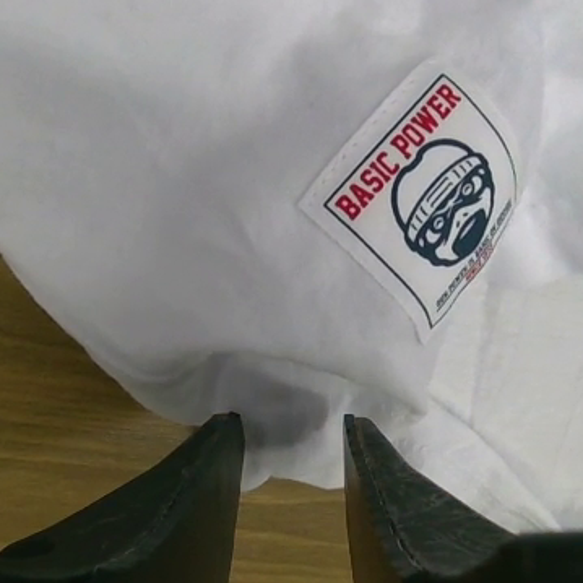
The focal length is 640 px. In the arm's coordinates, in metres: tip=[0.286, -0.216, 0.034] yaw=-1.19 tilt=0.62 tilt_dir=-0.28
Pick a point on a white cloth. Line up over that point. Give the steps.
White cloth: pixel (133, 119)
Spot straight below the gripper: (284, 420)
Error right in the image ~ -0.028 m
Error up in the image ~ 0.069 m
Image right, in the arm's axes = (cos(yaw), sin(yaw)) = (cos(-1.19), sin(-1.19)) = (0.372, -0.928)
Image up, in the arm's axes = (-sin(yaw), cos(yaw)) = (0.928, 0.372)
Move = error right * image right + error up * image up = -0.028 * (0.372, -0.928) + 0.069 * (0.928, 0.372) = (0.054, 0.052) m
Goal = tip + move = (0.286, -0.216) + (0.054, 0.052) = (0.340, -0.164) m
Distance to move = sqrt(0.054**2 + 0.052**2) = 0.075 m
Lined up before the move (within 0.02 m)? 0.075 >= 0.02, so no
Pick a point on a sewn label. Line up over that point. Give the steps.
Sewn label: pixel (414, 197)
Spot straight below the gripper: (284, 420)
Error right in the image ~ 0.016 m
Error up in the image ~ 0.056 m
Image right, in the arm's axes = (cos(yaw), sin(yaw)) = (cos(-1.19), sin(-1.19)) = (0.372, -0.928)
Image up, in the arm's axes = (-sin(yaw), cos(yaw)) = (0.928, 0.372)
Move = error right * image right + error up * image up = 0.016 * (0.372, -0.928) + 0.056 * (0.928, 0.372) = (0.058, 0.006) m
Goal = tip + move = (0.286, -0.216) + (0.058, 0.006) = (0.344, -0.210) m
Distance to move = sqrt(0.058**2 + 0.006**2) = 0.058 m
Lined up before the move (within 0.02 m)? 0.058 >= 0.02, so no
